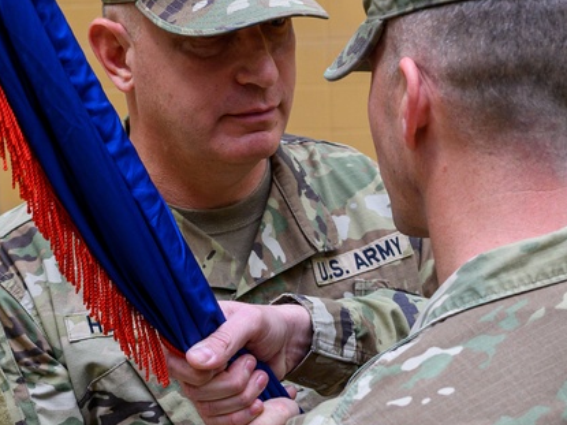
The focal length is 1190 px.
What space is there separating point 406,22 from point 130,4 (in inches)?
21.9

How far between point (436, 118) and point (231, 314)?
33 centimetres

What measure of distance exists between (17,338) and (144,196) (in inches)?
13.9

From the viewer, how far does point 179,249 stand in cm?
113

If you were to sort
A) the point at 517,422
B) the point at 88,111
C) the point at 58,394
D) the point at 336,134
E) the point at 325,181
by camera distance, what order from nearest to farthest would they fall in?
the point at 517,422 < the point at 88,111 < the point at 58,394 < the point at 325,181 < the point at 336,134

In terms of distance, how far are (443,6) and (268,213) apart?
2.09 ft

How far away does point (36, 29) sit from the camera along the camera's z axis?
1029mm

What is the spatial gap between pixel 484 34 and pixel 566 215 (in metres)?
0.16

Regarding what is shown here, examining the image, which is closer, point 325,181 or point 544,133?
point 544,133

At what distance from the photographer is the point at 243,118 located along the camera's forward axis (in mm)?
1454

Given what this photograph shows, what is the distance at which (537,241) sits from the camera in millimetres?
936

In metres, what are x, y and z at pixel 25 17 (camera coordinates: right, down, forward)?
(-0.22, -0.17, 1.02)

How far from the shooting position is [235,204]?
1546 millimetres

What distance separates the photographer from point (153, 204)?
1119 millimetres

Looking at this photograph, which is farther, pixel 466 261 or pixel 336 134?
pixel 336 134

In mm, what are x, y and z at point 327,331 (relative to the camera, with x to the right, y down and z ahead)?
(47, 127, 1267)

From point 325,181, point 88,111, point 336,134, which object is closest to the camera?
point 88,111

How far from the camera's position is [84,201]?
43.0 inches

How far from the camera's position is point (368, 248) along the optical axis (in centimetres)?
159

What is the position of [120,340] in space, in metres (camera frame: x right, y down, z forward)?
(-0.16, 0.13, 1.16)

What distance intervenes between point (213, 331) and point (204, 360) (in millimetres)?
45

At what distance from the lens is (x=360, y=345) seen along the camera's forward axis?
1.30 meters

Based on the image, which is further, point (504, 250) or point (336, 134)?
point (336, 134)
